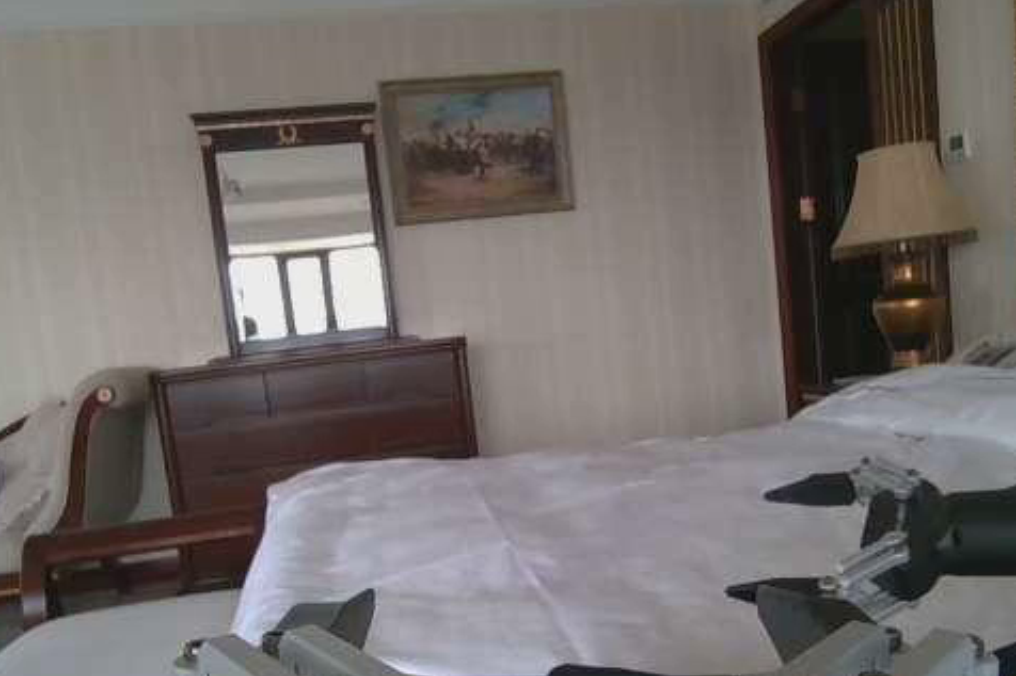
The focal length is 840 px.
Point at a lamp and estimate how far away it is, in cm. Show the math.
Position in the image: (906, 214)
Endpoints: (860, 155), (942, 319)
Apparent size = √((942 - 860)² + (319 - 155)²) = 183 px
Real size ≈ 58.6 cm
Depth = focal length · real size / apparent size = 840 · 58.6 / 183 = 269.0 cm
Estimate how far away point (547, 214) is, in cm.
376.4
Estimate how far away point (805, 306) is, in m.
3.894
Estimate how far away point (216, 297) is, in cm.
351.4
